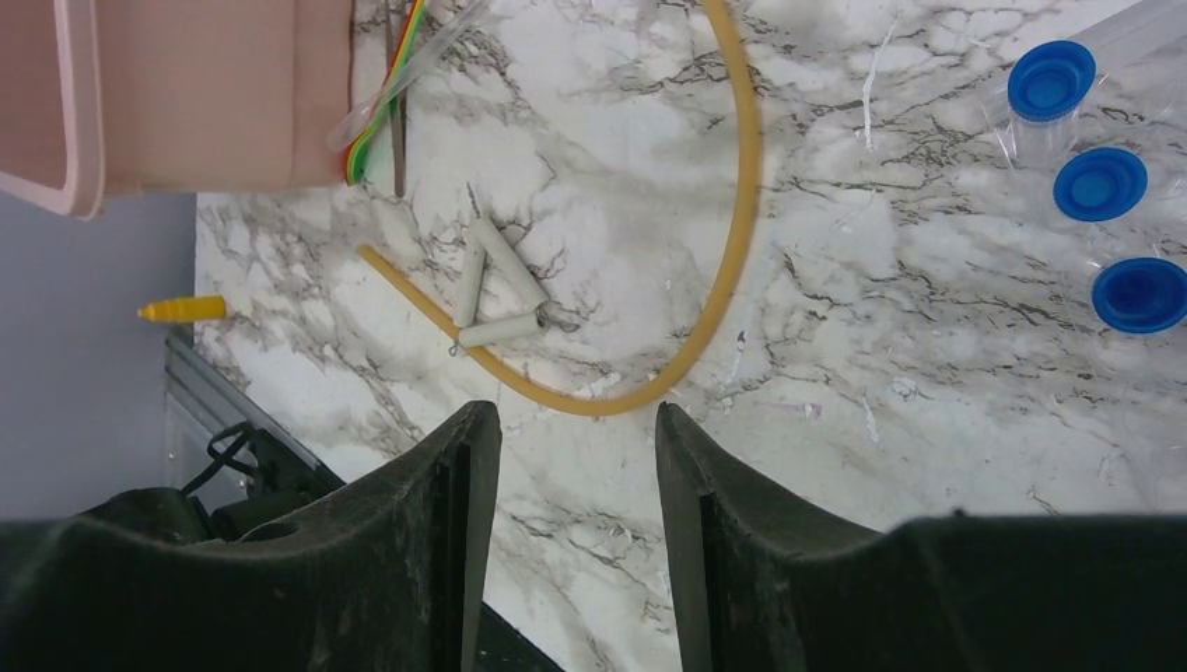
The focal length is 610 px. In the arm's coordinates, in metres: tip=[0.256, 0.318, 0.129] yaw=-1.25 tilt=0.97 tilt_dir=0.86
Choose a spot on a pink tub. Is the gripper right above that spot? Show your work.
Pink tub: pixel (175, 94)
Spot straight below the gripper: (758, 367)
Gap right in the image ≈ -0.237 m
Gap up in the image ≈ 0.124 m
Image right, in the arm's axes = (cos(yaw), sin(yaw)) = (cos(-1.25), sin(-1.25)) = (0.315, -0.949)
Image up, in the arm's axes = (-sin(yaw), cos(yaw)) = (0.949, 0.315)
Move = gap right × image right + gap up × image up = -0.237 × (0.315, -0.949) + 0.124 × (0.949, 0.315) = (0.043, 0.264) m
Goal = tip + move = (0.256, 0.318) + (0.043, 0.264) = (0.299, 0.582) m
Length of the move = √(0.043² + 0.264²) = 0.267 m
Lined up (within 0.02 m)? 0.267 ≥ 0.02, so no
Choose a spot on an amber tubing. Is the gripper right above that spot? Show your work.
Amber tubing: pixel (583, 406)
Spot straight below the gripper: (758, 367)
Gap right in the image ≈ -0.088 m
Gap up in the image ≈ -0.026 m
Image right, in the arm's axes = (cos(yaw), sin(yaw)) = (cos(-1.25), sin(-1.25)) = (0.315, -0.949)
Image up, in the arm's axes = (-sin(yaw), cos(yaw)) = (0.949, 0.315)
Move = gap right × image right + gap up × image up = -0.088 × (0.315, -0.949) + (-0.026) × (0.949, 0.315) = (-0.052, 0.075) m
Goal = tip + move = (0.256, 0.318) + (-0.052, 0.075) = (0.204, 0.393) m
Length of the move = √((-0.052)² + 0.075²) = 0.091 m
Lined up (within 0.02 m)? 0.091 ≥ 0.02, so no
